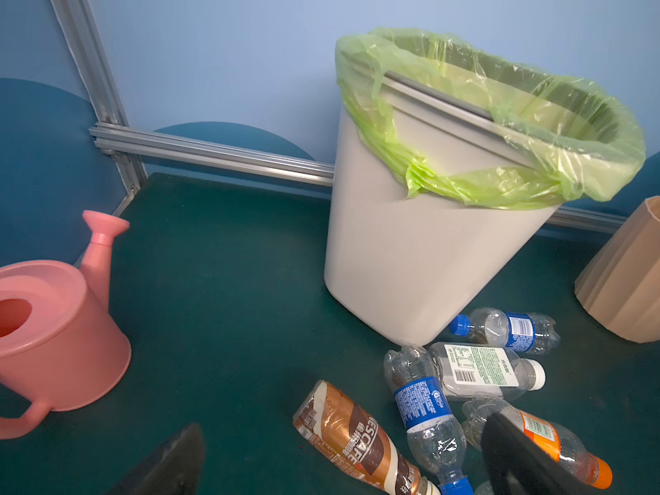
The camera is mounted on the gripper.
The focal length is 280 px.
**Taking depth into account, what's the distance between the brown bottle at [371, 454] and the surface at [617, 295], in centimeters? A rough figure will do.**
53 cm

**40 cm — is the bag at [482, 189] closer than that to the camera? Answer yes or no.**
yes

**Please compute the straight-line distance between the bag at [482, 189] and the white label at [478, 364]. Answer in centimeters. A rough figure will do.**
25 cm

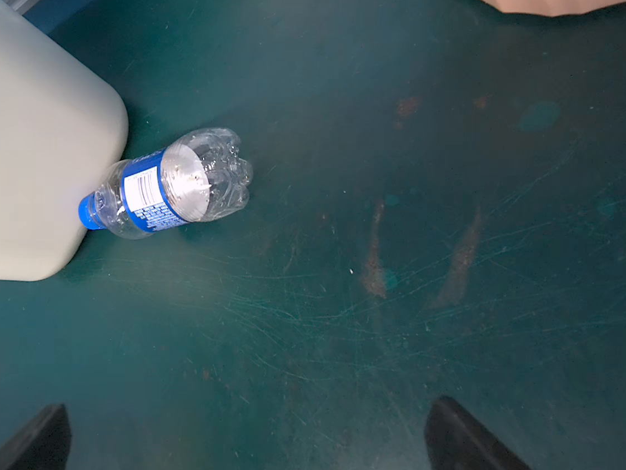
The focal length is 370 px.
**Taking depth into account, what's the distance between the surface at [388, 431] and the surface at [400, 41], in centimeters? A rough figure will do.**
23 cm

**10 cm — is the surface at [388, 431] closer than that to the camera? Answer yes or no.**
no

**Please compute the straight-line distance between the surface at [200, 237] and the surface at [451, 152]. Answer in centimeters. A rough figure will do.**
18 cm

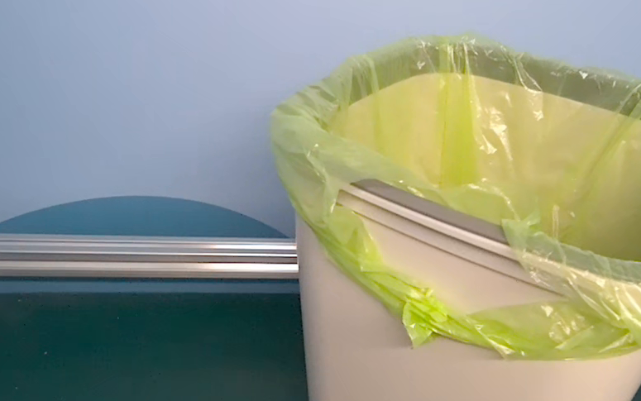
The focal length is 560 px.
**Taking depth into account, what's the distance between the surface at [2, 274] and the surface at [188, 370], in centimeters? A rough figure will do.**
20 cm

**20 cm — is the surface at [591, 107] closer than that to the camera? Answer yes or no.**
no

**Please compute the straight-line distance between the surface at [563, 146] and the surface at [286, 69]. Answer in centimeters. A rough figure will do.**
25 cm

